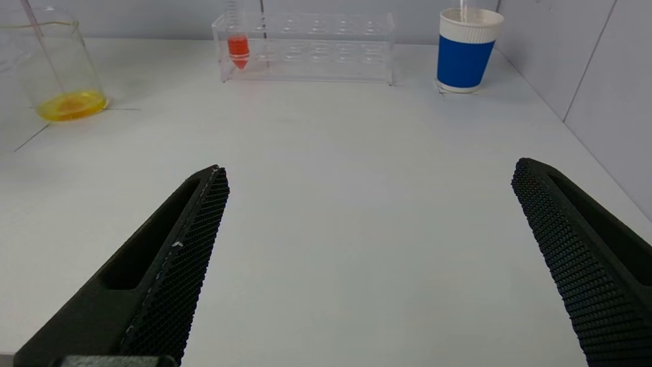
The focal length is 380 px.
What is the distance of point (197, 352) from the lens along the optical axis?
219 millimetres

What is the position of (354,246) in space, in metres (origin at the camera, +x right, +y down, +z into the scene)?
(0.022, 0.047, 0.284)

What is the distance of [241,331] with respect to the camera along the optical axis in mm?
230

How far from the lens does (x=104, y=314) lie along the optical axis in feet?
0.238

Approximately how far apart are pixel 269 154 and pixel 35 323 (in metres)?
0.221

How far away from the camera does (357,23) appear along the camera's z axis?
2.153ft

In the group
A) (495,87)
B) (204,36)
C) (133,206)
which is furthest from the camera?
(204,36)

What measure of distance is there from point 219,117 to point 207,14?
315mm

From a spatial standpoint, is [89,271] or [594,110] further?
[594,110]

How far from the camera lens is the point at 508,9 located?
591 millimetres

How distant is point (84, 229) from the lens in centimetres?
30.2

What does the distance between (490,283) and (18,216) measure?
36.8 cm

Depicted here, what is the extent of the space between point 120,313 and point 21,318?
232 mm

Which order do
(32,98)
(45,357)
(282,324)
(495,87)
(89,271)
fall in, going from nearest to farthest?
(45,357) < (282,324) < (89,271) < (32,98) < (495,87)

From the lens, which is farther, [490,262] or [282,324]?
[490,262]

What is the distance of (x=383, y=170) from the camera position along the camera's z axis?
14.15 inches

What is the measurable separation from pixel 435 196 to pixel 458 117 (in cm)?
15.5

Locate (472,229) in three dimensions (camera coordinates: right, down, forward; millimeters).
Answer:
(116, 36, 295)

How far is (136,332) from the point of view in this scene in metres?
0.071

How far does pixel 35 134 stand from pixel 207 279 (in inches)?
11.96

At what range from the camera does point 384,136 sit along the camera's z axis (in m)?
0.408

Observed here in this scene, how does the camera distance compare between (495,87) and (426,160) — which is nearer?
(426,160)

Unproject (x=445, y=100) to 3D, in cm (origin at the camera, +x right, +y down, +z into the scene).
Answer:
(15.3, -10.5, 47.8)
